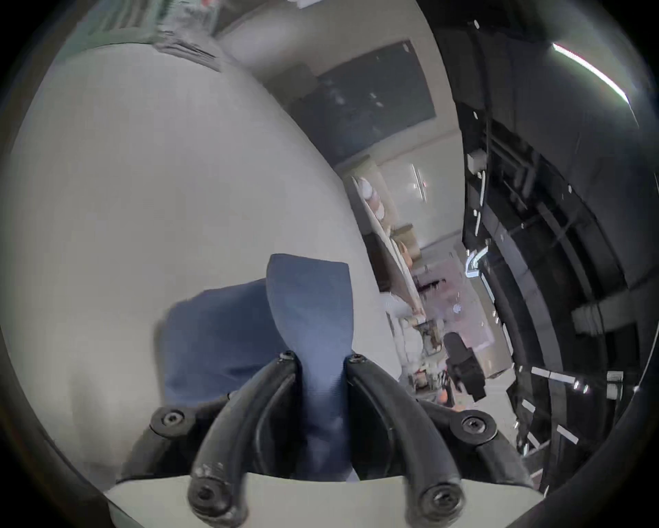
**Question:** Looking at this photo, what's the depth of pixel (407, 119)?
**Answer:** Pixel (407, 119) sits about 238 centimetres away.

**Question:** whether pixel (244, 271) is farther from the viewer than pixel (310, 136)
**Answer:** No.

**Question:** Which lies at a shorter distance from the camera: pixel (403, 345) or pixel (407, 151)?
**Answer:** Looks like pixel (407, 151).

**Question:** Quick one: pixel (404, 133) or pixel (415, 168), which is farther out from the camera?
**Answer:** Pixel (415, 168) is further.

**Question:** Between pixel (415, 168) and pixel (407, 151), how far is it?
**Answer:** It comes to 44 centimetres.

